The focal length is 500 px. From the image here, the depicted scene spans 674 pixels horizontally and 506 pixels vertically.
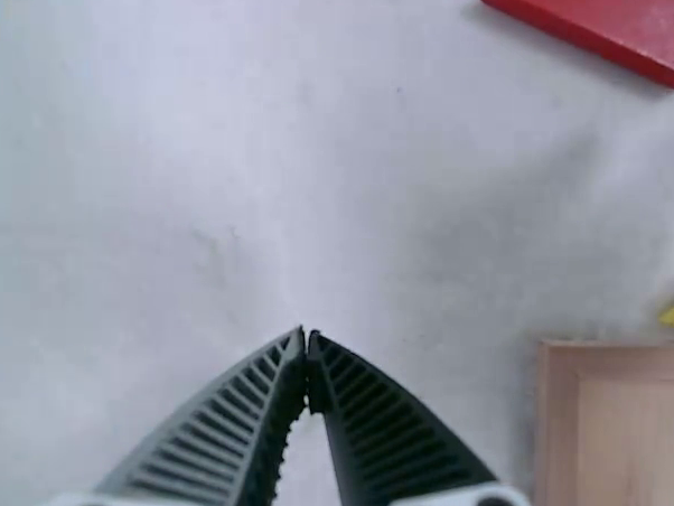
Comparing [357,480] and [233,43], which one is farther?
[233,43]

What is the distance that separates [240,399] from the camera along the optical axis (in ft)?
0.327

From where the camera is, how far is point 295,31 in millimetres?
152

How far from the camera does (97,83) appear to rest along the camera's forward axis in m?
0.151

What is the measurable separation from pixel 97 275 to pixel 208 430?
3.20 inches

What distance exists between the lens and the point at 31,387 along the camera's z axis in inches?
5.98

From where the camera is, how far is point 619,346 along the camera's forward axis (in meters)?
0.155

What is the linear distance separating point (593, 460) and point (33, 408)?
17.1 cm

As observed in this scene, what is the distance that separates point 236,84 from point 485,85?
7.5cm

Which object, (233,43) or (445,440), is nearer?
(445,440)

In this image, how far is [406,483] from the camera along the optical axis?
0.084 m

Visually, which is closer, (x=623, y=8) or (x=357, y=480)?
(x=357, y=480)

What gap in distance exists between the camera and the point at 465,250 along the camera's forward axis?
154 millimetres

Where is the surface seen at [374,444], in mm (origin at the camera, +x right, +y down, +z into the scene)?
(7, 35, 92)

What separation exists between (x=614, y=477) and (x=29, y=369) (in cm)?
18.1

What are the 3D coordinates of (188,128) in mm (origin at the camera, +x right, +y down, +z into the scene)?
(-44, -37, 152)

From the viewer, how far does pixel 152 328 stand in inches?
6.00

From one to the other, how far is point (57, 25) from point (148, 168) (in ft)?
0.163

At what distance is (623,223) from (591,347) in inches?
1.53

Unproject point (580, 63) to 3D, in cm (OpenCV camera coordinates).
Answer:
(7.4, -5.7, 15.4)

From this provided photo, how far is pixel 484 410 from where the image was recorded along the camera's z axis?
0.508ft
